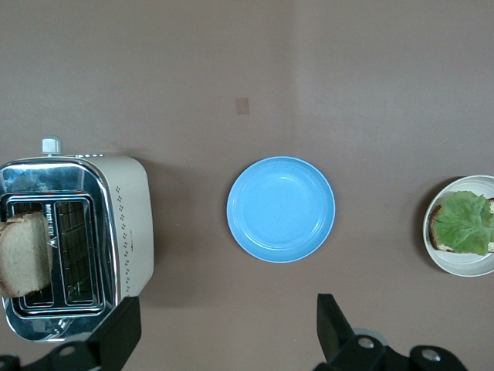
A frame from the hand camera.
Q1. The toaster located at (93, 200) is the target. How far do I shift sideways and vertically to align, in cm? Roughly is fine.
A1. Jog 19cm left and 3cm up.

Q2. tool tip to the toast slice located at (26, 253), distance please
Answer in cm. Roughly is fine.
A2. Something like 33cm.

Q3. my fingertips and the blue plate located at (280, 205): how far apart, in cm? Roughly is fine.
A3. It's 40cm.

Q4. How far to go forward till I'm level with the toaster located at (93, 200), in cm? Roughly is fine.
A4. The toaster located at (93, 200): 21cm.

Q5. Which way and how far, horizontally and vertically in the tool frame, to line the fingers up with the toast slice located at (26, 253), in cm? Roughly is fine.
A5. Shift 27cm left and 4cm down.

